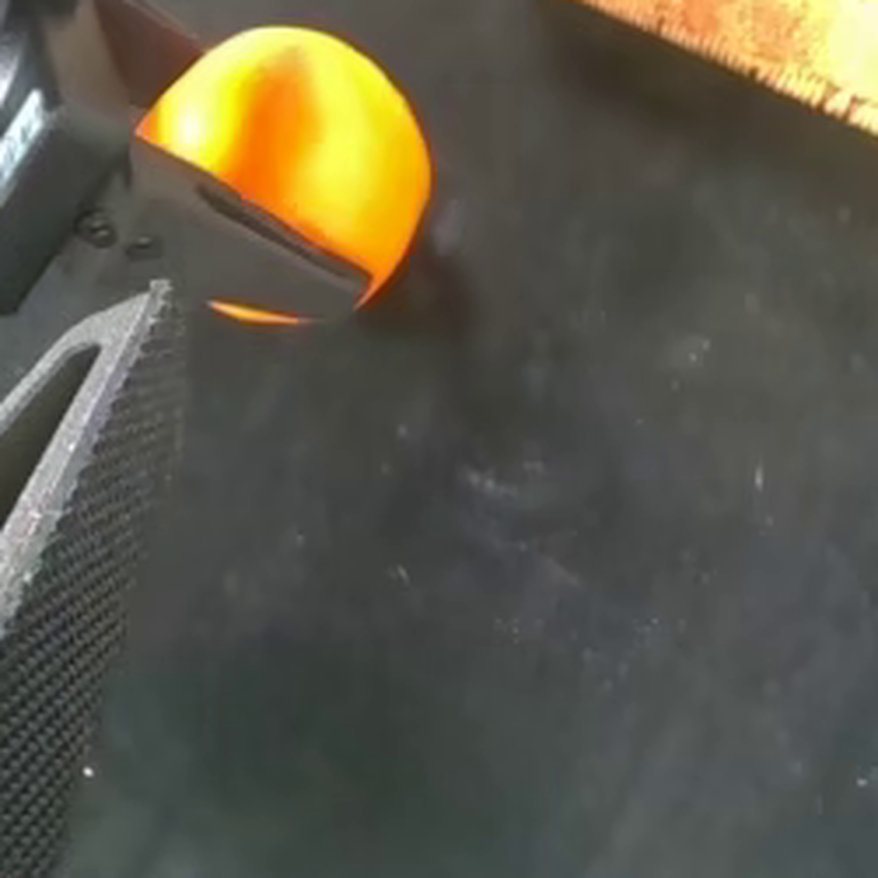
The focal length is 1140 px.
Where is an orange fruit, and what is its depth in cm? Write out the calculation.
Pixel: (285, 113)
Edge pixels: (201, 58), (417, 219)
Span in the image = sqrt((417 - 201)^2 + (219 - 58)^2) = 269 px
Actual span ≈ 6.3 cm
Distance = focal length * actual span / span in the image = 1140 * 6.3 / 269 = 26.7 cm
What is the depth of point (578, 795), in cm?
28.4
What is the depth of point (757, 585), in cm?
29.2
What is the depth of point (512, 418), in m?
0.32
